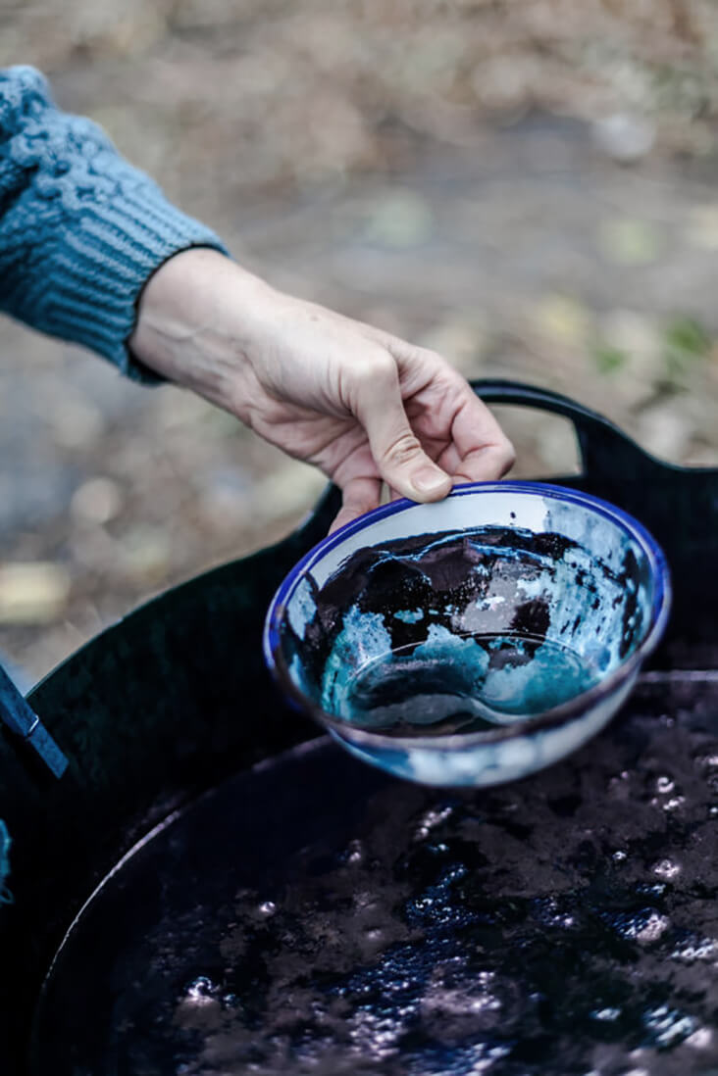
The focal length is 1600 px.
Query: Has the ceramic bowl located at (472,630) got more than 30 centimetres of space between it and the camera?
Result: Yes
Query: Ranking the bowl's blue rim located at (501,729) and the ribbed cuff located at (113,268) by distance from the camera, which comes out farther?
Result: ribbed cuff
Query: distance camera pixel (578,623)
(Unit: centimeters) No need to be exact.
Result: 62
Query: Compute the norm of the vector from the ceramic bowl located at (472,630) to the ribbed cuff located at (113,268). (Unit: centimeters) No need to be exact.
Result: 24
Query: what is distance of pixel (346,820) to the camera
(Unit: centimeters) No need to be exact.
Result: 65
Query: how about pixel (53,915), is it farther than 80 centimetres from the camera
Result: No
